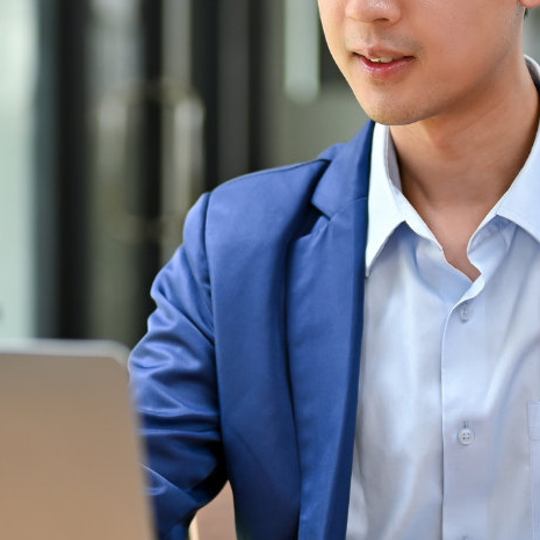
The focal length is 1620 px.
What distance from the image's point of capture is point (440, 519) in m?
1.43

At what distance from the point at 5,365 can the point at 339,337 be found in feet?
2.20

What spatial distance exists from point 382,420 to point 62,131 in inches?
82.1

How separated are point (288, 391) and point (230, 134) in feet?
15.2

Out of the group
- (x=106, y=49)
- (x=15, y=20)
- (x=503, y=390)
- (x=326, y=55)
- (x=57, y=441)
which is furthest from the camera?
(x=326, y=55)

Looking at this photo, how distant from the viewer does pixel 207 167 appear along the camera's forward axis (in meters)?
5.79

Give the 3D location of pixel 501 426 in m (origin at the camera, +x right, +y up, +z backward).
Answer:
(0.20, -0.14, -1.42)

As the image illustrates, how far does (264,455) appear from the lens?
142cm

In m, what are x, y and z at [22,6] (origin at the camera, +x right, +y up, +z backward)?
(-0.49, 0.52, -3.20)

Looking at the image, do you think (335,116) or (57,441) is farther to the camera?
(335,116)

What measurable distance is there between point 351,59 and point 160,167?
328 centimetres

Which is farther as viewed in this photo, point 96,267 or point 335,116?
point 335,116

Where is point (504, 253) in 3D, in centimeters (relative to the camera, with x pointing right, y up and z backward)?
(21, 1, -146)

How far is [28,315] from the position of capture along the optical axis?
131 inches

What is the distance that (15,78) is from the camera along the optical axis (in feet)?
10.4

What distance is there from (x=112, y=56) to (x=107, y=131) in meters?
0.19

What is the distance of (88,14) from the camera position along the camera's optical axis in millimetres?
3507

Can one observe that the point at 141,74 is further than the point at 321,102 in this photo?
No

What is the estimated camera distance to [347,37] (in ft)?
4.60

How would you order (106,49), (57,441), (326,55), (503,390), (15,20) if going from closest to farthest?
(57,441) < (503,390) < (15,20) < (106,49) < (326,55)

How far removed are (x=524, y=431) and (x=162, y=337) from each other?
1.10 ft

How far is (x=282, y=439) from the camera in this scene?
4.66ft

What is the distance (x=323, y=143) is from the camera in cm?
605
